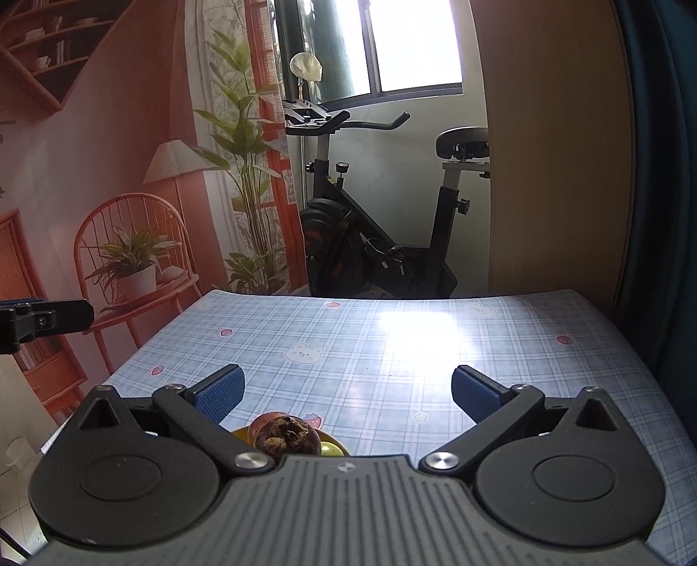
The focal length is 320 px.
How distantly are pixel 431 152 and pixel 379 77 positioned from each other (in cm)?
54.2

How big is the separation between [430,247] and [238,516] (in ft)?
3.799

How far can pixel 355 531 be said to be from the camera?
0.039 meters

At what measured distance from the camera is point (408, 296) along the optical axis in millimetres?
1279

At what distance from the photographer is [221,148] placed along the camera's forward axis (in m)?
1.037

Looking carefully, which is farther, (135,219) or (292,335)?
(135,219)

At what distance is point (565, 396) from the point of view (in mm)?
339

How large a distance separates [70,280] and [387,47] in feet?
5.551

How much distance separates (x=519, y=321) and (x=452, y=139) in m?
0.572

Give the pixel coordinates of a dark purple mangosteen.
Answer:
[285,435]

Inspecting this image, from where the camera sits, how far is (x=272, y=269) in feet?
4.329

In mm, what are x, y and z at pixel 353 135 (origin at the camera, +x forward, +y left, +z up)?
(1477, -39, 744)

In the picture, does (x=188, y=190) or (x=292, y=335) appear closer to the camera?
(x=292, y=335)

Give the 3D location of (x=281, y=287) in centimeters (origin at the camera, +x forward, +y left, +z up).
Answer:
(137.4, 27.4, -0.1)

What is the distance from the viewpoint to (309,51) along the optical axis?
61.31 inches

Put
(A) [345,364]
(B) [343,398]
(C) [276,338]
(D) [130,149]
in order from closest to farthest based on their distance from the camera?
(B) [343,398] → (A) [345,364] → (C) [276,338] → (D) [130,149]

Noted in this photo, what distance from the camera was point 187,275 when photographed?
41.19 inches

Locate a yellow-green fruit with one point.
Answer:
(330, 448)

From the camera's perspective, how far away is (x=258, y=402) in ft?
1.414
